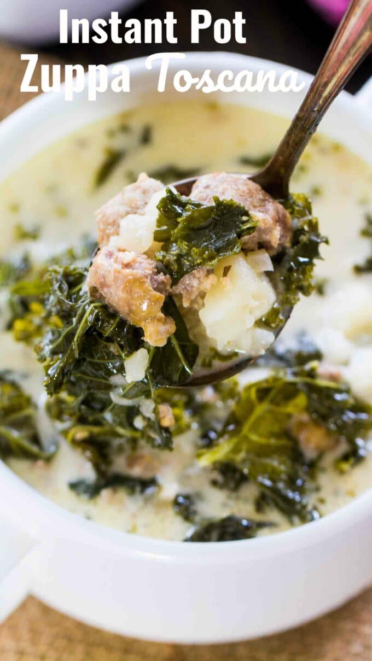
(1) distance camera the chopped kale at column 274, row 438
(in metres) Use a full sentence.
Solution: From where the picture was taken, the chopped kale at column 274, row 438 is about 0.415 metres away.
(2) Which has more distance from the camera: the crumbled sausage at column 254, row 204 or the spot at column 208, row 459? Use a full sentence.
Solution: Ranking the spot at column 208, row 459 and the crumbled sausage at column 254, row 204 by depth, the farther comes out as the spot at column 208, row 459.
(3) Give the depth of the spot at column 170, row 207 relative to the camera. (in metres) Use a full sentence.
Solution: In camera coordinates, the spot at column 170, row 207 has a depth of 0.337 metres.
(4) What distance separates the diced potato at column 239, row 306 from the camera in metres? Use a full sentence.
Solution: The distance from the camera to the diced potato at column 239, row 306 is 0.333 metres.
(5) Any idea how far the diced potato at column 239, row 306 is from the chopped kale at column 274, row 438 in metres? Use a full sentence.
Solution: A straight line from the diced potato at column 239, row 306 to the chopped kale at column 274, row 438 would be 0.094 metres long.
